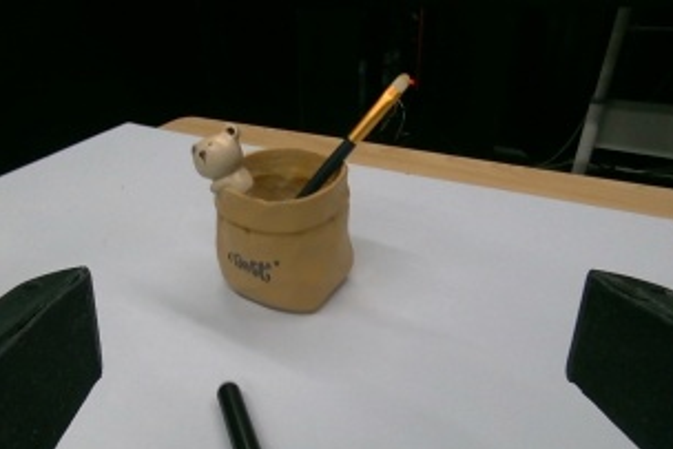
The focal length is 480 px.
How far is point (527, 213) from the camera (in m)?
0.352
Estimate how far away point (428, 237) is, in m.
0.341
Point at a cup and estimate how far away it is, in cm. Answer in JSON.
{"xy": [282, 233], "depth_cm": 25.4}
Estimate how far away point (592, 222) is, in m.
0.334
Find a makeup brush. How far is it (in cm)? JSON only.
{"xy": [344, 151], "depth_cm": 26.6}
